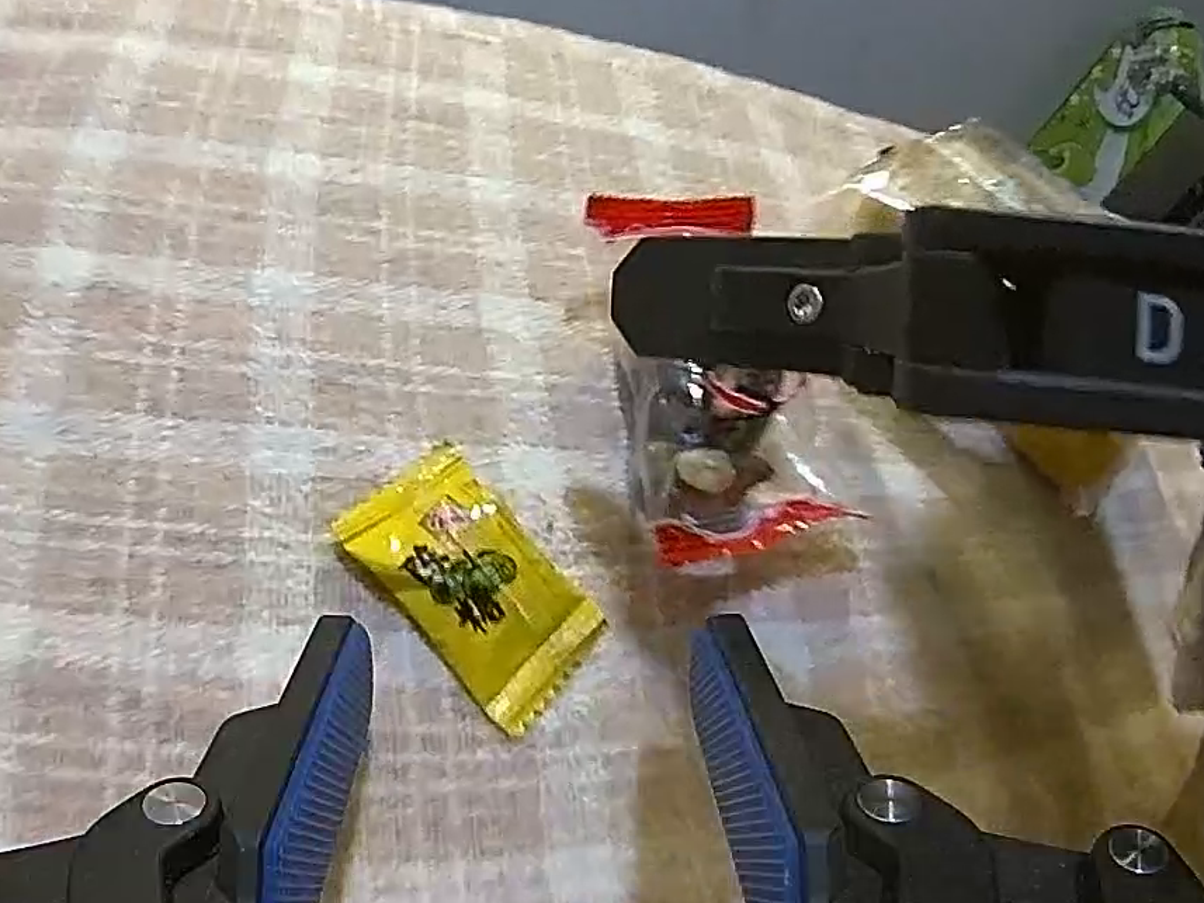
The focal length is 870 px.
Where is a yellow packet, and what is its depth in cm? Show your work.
Location: (434, 537)
Opposite edges: (388, 484), (559, 681)
Apparent size = sqrt((559 - 388)^2 + (681 - 484)^2) = 261 px
Physical size: about 4.5 cm
Distance = focal length * physical size / apparent size = 870 * 4.5 / 261 = 15.0 cm
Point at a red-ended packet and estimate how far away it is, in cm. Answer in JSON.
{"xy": [724, 479], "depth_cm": 16.2}
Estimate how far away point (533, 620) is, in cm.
14.5
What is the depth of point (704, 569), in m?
0.170
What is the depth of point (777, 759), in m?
0.083
